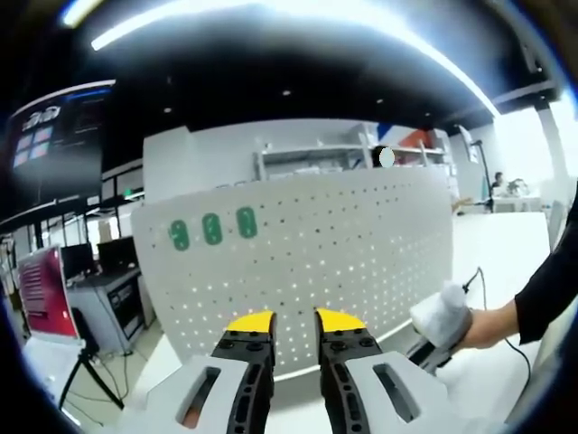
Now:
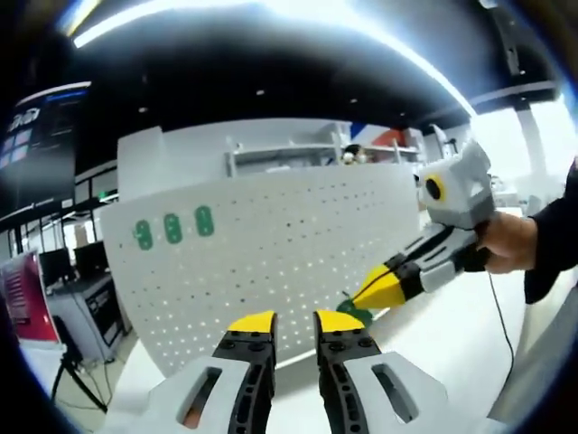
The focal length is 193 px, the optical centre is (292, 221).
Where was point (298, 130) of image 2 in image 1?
[326, 131]
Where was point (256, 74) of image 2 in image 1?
[282, 75]
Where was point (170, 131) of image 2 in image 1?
[197, 131]
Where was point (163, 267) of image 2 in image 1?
[200, 268]
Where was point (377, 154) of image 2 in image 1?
[404, 155]
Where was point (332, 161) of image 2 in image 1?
[360, 162]
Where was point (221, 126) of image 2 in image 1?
[249, 126]
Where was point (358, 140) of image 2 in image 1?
[386, 141]
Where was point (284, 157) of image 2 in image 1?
[313, 158]
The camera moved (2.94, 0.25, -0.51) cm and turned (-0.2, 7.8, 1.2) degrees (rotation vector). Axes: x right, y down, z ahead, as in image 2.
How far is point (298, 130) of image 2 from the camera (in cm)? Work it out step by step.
Same point in image 1: (326, 131)
Lens distortion: too large to triangulate
Depth ≈ 299.7 cm
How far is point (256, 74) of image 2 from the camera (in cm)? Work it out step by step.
Same point in image 1: (282, 75)
Lens distortion: too large to triangulate
Depth ≈ 182.7 cm
